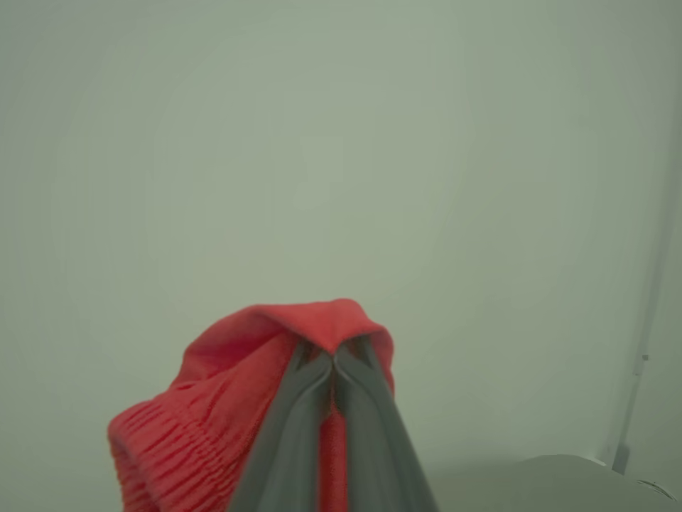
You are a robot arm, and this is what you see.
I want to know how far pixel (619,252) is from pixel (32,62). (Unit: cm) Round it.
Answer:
Around 113 centimeters
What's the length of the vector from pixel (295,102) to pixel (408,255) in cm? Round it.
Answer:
Around 34 centimeters
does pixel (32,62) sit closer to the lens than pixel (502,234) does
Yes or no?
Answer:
Yes
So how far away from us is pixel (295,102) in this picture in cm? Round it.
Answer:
Around 57 centimeters
